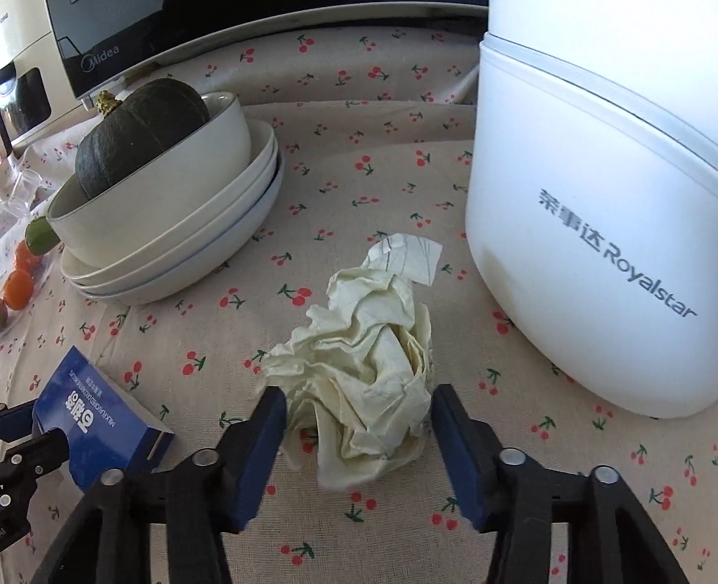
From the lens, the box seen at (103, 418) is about 0.10 m away.
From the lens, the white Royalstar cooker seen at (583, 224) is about 0.09 m away.
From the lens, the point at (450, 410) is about 0.09 m away.
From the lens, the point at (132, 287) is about 0.15 m away.
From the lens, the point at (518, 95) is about 0.09 m away.
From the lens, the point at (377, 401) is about 0.10 m away.
